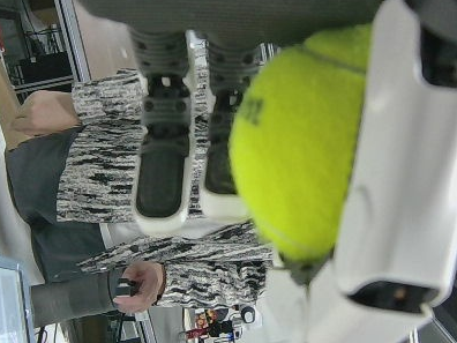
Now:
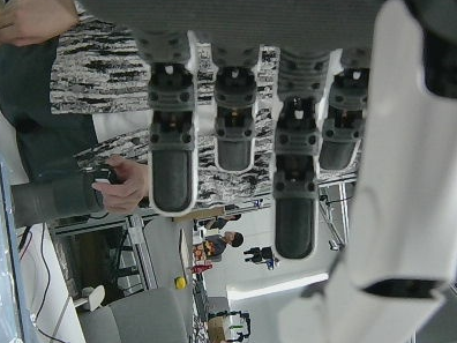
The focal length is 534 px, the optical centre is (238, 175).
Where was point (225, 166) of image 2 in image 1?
moved
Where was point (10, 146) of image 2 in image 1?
[27, 247]
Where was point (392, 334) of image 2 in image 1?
on the gripper
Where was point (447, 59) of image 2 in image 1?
on the gripper
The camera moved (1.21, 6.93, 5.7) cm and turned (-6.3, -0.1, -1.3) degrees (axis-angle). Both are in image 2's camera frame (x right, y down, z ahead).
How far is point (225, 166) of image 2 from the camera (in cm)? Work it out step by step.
In image 1: it moved, so can't triangulate
Depth by eye ~ 22.9 cm
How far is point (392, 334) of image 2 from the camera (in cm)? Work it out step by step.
In image 1: it moves with the camera, so can't triangulate
Depth by eye ~ 9.2 cm
